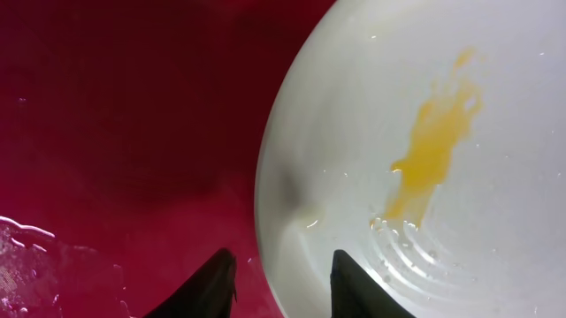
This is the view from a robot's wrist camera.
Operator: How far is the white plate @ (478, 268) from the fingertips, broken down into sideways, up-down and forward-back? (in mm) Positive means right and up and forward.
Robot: +85, -22, +20
